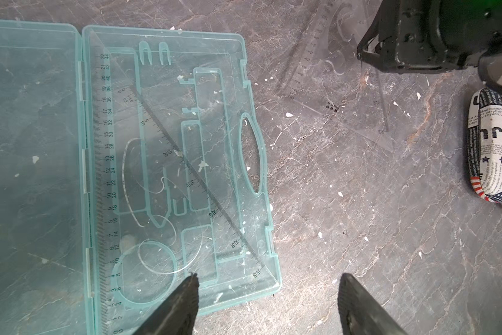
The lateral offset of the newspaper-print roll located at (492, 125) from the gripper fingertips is 29.9 cm right.
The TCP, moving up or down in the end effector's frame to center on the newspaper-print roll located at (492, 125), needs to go 2.1 cm up.
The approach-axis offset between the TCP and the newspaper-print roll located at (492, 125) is 20.7 cm.
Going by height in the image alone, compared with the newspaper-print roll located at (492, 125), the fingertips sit lower.
